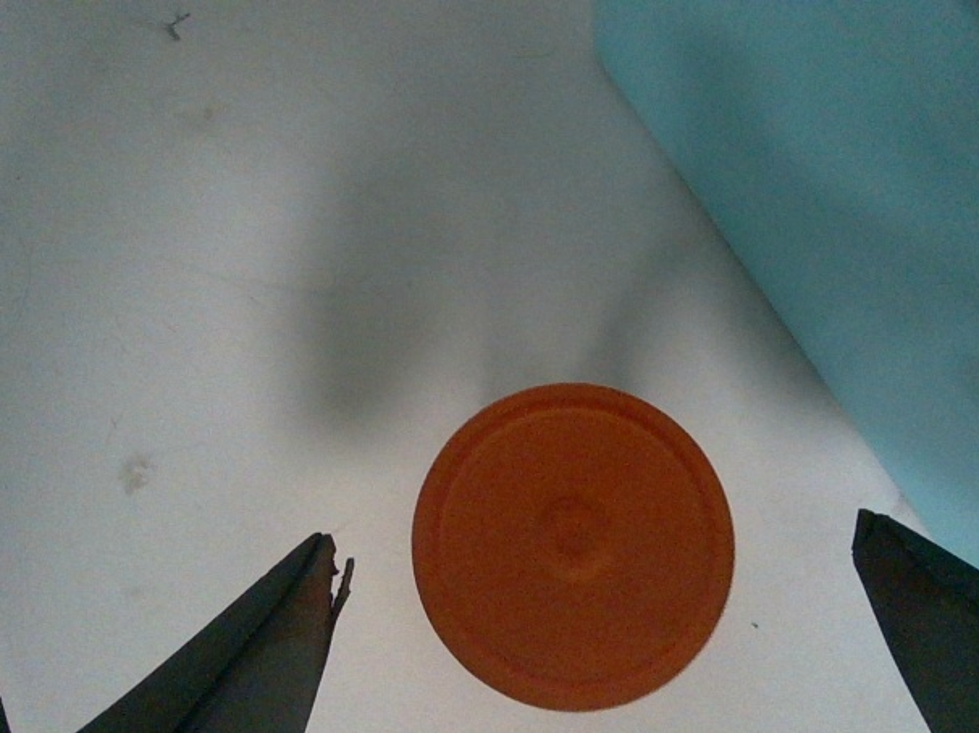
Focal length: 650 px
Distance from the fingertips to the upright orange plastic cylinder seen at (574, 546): 0.007 meters.
